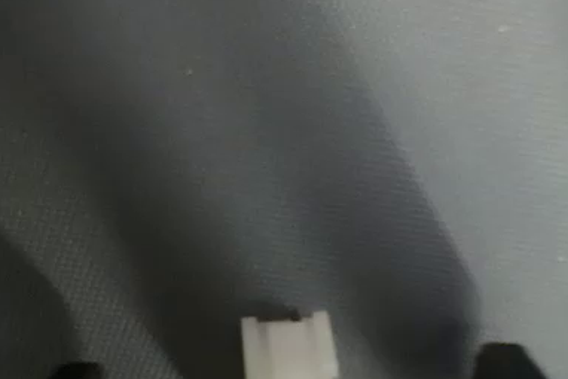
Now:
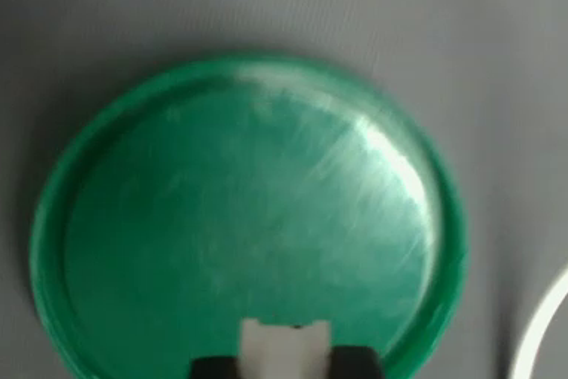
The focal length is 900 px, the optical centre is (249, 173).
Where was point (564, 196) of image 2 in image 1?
out of view
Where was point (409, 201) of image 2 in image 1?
out of view
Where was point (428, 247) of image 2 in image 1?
out of view
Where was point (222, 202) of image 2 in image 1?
out of view
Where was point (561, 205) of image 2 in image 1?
out of view
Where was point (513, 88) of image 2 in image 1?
out of view
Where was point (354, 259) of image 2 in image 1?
out of view
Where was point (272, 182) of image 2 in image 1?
out of view
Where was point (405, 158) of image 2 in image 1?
out of view
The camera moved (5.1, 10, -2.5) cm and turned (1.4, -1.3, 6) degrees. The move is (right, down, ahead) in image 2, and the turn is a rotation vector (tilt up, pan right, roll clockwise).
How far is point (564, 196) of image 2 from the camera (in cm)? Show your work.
In image 1: out of view, so can't triangulate
Estimated depth ≈ 18.4 cm
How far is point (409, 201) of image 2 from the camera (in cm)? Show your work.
In image 1: out of view, so can't triangulate
Estimated depth ≈ 18.0 cm
